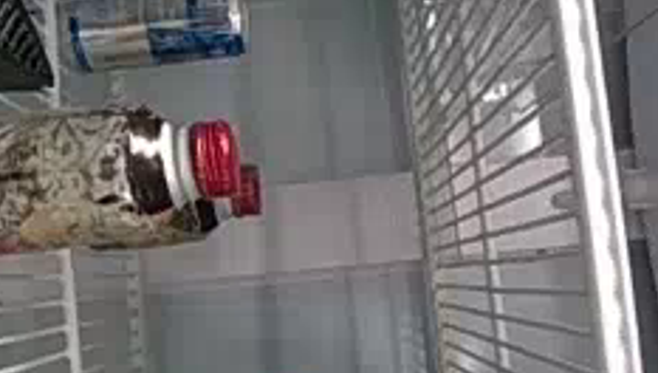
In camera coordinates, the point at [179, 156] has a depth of 28 cm.
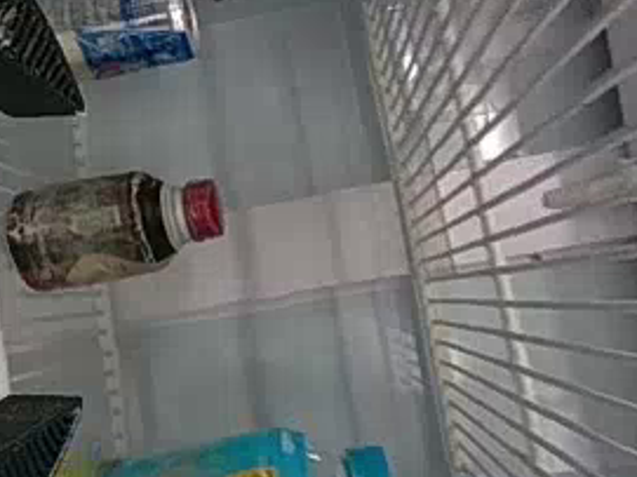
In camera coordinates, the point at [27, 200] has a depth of 30 cm.
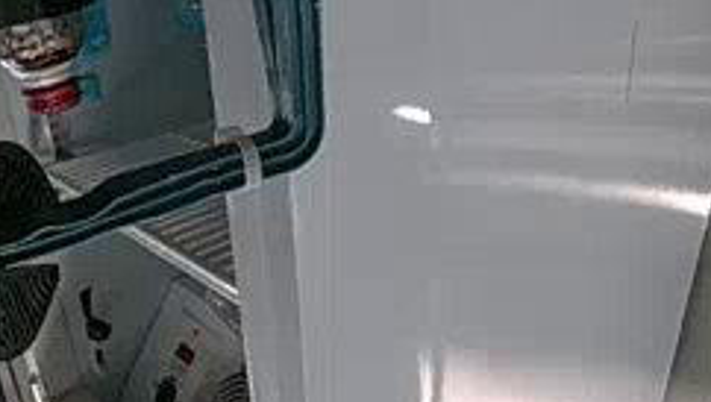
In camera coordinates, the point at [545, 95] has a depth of 35 cm.
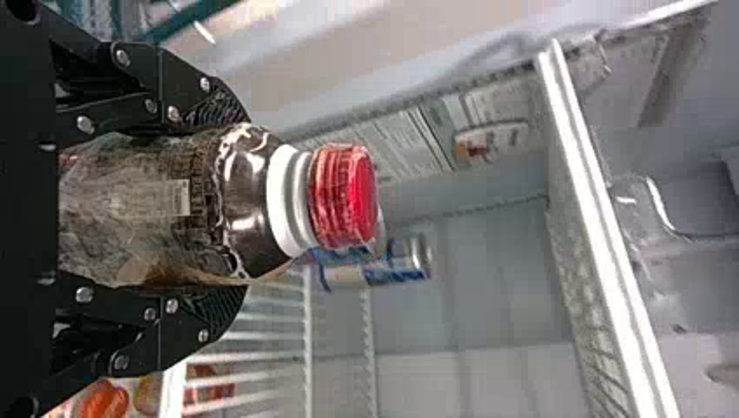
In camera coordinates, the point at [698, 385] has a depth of 40 cm.
